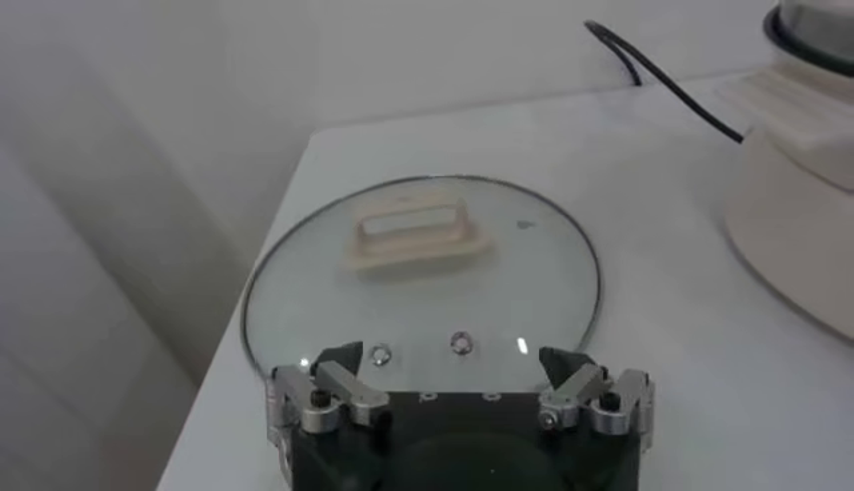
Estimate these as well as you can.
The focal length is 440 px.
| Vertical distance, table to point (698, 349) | 0.0 cm |
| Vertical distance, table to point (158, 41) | 13.8 cm |
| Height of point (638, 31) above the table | 6.9 cm |
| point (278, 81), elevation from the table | 7.0 cm |
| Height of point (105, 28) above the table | 16.0 cm |
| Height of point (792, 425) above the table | 0.0 cm |
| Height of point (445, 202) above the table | 6.4 cm |
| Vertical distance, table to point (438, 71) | 5.3 cm |
